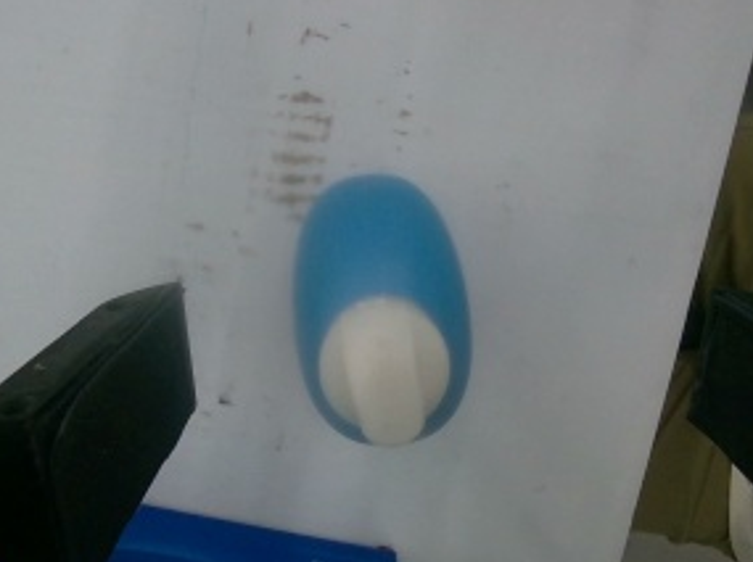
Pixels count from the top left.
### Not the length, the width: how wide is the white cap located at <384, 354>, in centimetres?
Maybe 3 cm.

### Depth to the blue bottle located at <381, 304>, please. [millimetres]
147 mm, roughly.

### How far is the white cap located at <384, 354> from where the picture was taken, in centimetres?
That's 14 cm.

